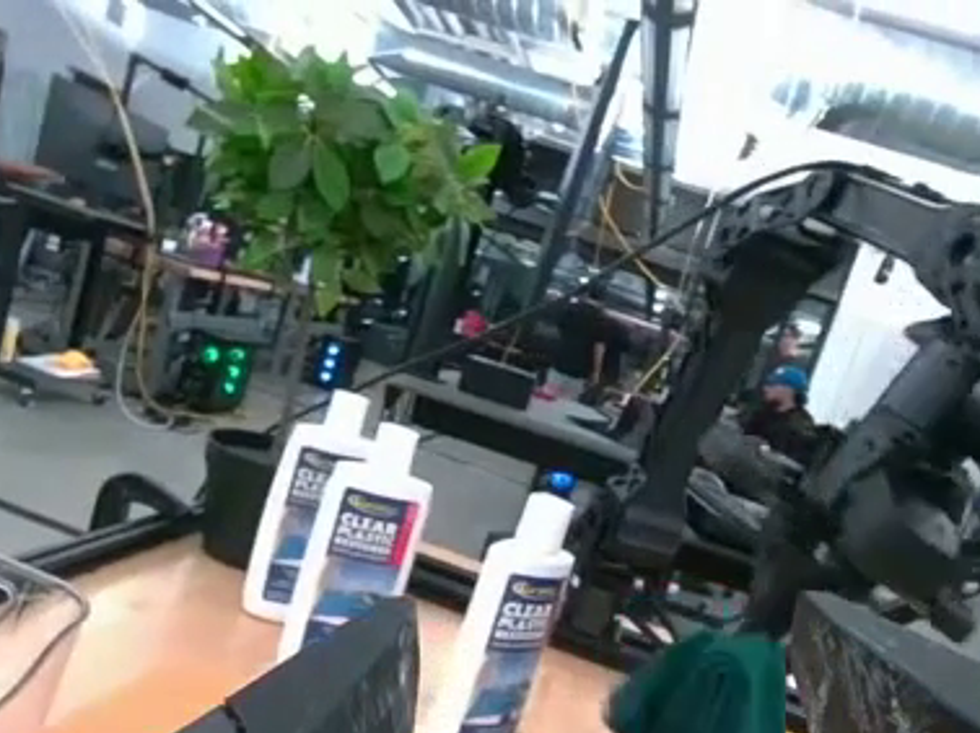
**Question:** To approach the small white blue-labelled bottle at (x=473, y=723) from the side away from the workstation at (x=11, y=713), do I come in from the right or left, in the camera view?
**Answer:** right

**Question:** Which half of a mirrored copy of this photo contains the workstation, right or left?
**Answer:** right

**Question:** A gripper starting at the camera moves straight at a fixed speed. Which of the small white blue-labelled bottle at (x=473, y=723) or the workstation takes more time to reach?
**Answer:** the small white blue-labelled bottle

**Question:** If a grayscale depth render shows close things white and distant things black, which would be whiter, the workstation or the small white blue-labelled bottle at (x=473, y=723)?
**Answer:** the workstation

